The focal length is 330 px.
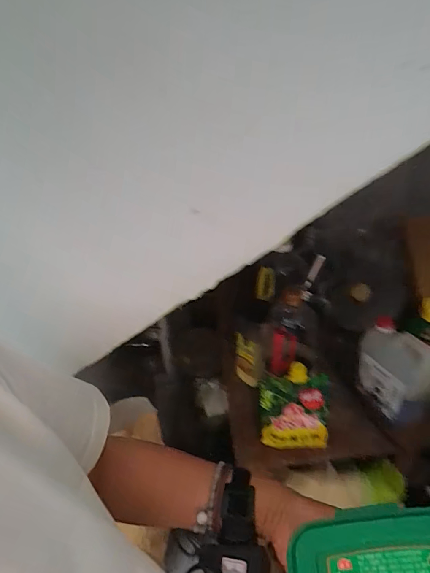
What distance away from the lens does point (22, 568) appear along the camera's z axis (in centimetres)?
17.3

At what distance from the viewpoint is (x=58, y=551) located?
0.19 meters

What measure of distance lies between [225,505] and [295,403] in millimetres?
296

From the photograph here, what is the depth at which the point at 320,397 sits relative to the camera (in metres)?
0.60

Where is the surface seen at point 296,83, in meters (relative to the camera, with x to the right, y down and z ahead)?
(0.054, -0.133, 0.217)

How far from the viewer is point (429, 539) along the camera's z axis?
23.8cm

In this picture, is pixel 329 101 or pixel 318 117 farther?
pixel 318 117

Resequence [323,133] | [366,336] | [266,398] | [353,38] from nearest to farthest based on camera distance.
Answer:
[353,38]
[323,133]
[266,398]
[366,336]

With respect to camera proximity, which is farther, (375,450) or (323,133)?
(375,450)

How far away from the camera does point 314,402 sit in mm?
603

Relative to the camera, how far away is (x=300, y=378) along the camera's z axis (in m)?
0.57

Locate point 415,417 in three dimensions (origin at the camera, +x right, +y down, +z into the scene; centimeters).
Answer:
(41.6, 27.4, 69.2)

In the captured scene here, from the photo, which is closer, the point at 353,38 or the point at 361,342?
the point at 353,38

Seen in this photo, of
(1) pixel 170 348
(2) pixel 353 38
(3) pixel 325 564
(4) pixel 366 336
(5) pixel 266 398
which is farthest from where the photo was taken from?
(1) pixel 170 348

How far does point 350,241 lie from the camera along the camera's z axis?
98.9 centimetres

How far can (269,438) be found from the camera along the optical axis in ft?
2.11

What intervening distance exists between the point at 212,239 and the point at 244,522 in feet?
0.98

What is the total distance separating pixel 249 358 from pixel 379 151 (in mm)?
527

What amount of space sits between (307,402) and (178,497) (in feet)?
1.05

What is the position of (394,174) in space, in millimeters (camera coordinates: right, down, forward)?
(407, -254, 753)

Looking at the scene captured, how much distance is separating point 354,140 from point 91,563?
1.279ft

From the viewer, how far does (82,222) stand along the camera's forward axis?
451 millimetres

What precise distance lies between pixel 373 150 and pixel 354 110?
0.09 metres
